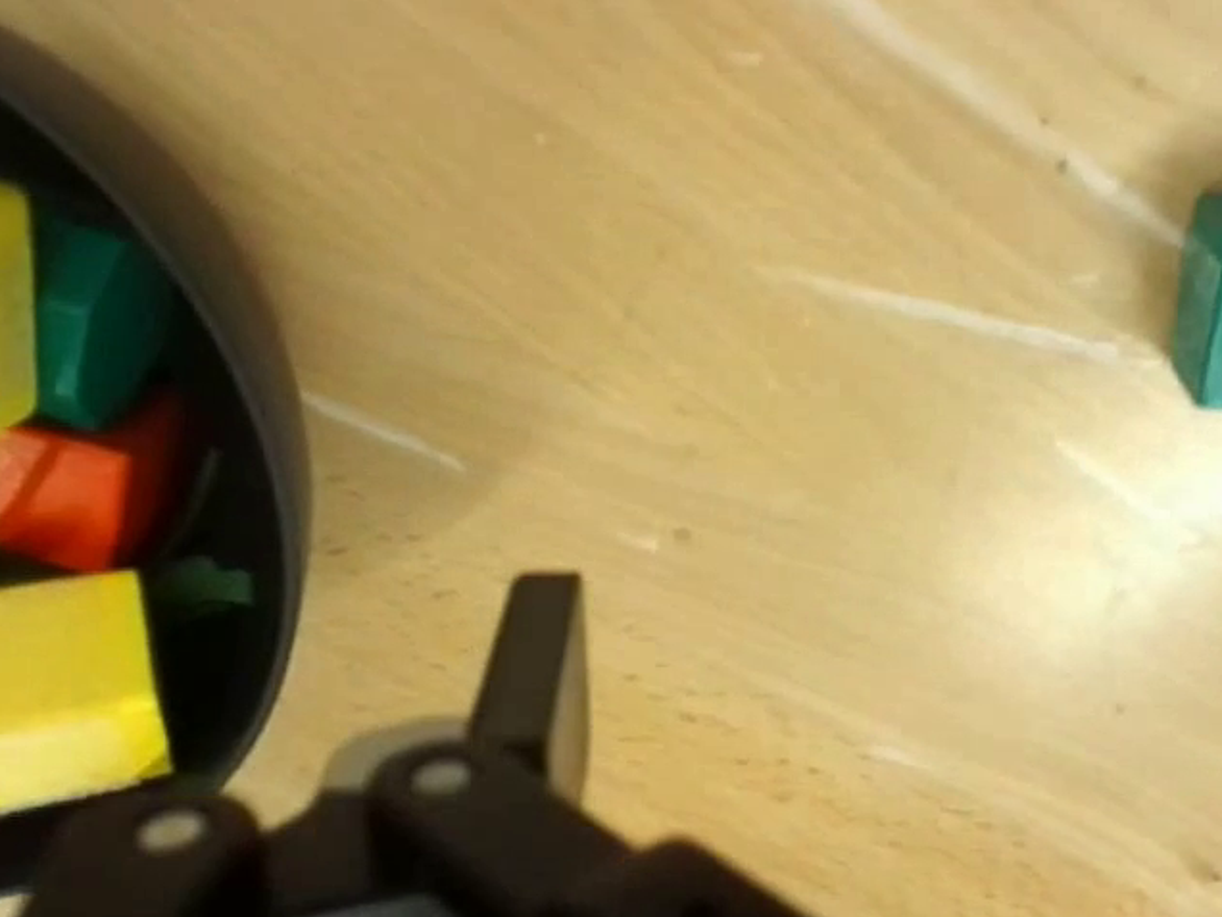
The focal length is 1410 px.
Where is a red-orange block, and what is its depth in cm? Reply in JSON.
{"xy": [68, 491], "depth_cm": 25.8}
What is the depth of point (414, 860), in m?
0.11
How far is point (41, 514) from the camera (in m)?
0.26
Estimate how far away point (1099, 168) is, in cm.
26.2
